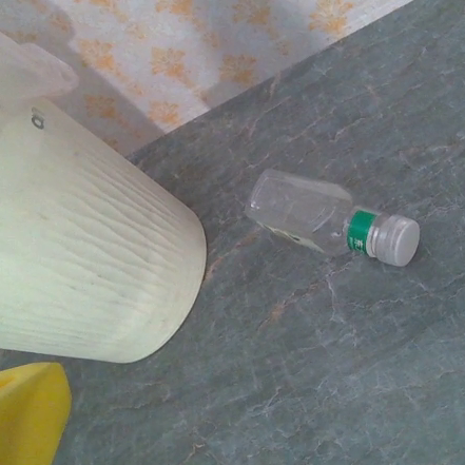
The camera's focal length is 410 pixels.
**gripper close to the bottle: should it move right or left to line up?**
Right.

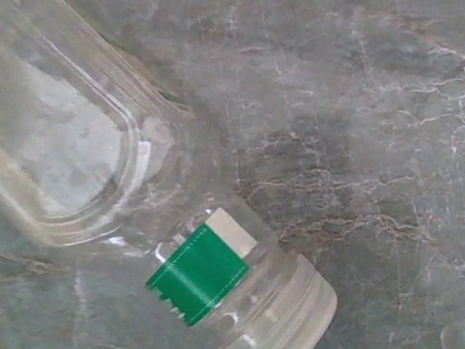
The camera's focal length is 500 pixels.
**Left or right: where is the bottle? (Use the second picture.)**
Left.

